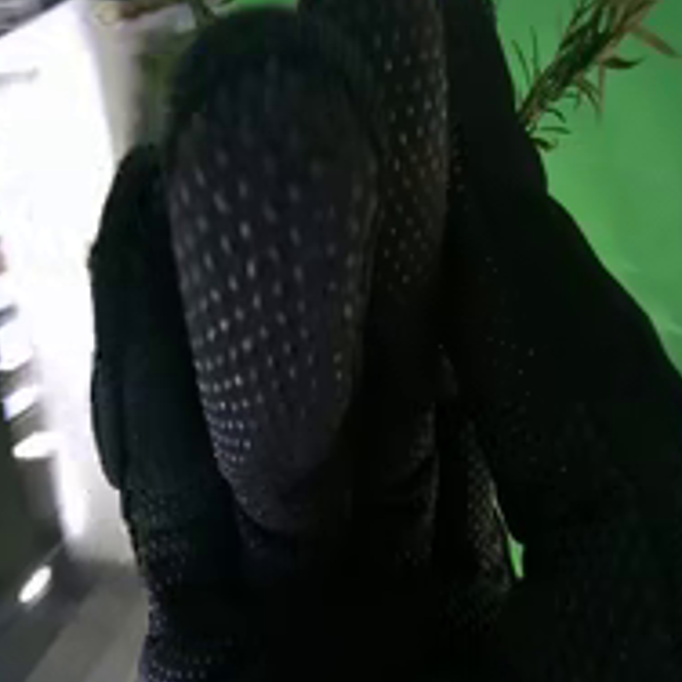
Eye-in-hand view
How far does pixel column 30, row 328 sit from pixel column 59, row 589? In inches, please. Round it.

around 48 inches

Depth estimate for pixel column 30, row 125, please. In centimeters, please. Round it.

around 267 centimeters

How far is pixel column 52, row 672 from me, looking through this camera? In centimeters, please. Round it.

around 279 centimeters

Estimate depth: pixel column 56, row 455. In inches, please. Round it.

around 125 inches

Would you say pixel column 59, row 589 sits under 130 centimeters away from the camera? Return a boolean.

false

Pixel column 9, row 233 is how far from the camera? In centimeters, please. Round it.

around 286 centimeters

